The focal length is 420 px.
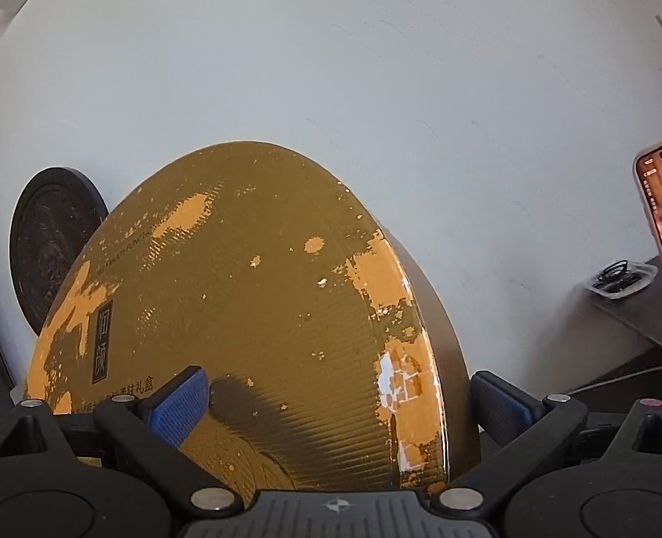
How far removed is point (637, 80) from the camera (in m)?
0.468

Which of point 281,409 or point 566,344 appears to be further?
point 566,344

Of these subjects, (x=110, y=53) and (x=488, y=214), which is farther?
(x=110, y=53)

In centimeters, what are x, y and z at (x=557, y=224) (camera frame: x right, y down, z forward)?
(31.6, -6.3, 53.2)

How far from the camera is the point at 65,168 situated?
69.1cm

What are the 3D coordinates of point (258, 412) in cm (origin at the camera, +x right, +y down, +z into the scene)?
(-2.3, 4.6, 12.8)

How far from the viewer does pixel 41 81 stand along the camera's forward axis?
0.773 metres

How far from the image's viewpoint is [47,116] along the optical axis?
30.33 inches

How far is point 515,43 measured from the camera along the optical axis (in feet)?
1.699

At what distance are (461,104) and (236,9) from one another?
16.44 inches

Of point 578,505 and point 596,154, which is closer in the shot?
point 578,505

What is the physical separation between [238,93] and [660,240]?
614mm

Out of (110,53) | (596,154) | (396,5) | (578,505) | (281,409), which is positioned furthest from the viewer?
(110,53)

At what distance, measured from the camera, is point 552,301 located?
0.542 meters

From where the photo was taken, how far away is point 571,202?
1.714 ft

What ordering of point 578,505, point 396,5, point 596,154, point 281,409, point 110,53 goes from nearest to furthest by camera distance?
point 578,505 → point 281,409 → point 596,154 → point 396,5 → point 110,53

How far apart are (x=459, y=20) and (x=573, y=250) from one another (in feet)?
1.234

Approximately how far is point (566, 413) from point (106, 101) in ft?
2.905

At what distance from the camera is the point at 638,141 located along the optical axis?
48.0cm

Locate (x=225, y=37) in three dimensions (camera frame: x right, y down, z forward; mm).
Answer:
(-181, -396, 633)

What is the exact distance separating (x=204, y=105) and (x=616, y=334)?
0.744m

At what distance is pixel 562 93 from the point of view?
50.8cm

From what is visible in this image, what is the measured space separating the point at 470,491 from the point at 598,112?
2.054 ft
